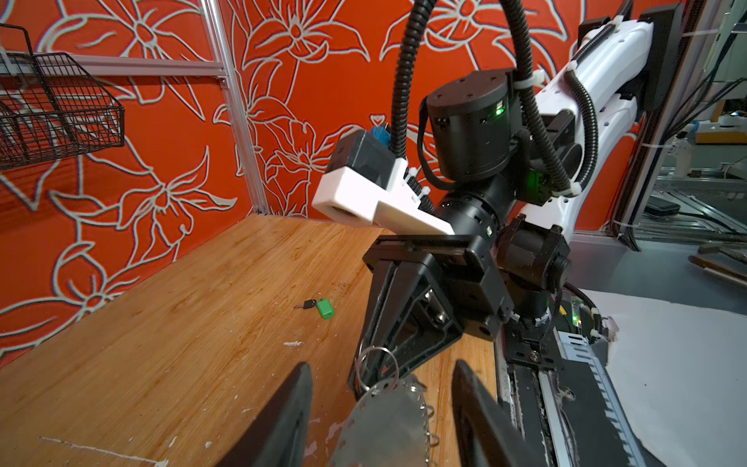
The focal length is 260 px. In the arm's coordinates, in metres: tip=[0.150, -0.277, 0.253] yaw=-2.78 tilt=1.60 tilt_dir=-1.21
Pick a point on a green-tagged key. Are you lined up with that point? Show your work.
Green-tagged key: pixel (325, 308)
Where the gripper would land if lowered straight down: below the picture
Gap right in the picture: about -0.112 m
Gap up in the picture: about 0.299 m
Picture right, in the arm's axes = (cos(yaw), sin(yaw)) = (cos(-2.78), sin(-2.78)) = (-0.935, -0.354)
Picture up, in the arm's axes = (-sin(yaw), cos(yaw)) = (0.354, -0.935)
Move = gap right * picture right + gap up * picture up = -0.112 * (-0.935, -0.354) + 0.299 * (0.354, -0.935) = (0.211, -0.240) m
Target = tip + move = (0.150, -0.277) + (0.211, -0.240) = (0.361, -0.517) m
Length of the move = sqrt(0.211^2 + (-0.240)^2) = 0.320 m
Lined up (within 0.02 m)? 0.320 >= 0.02, so no
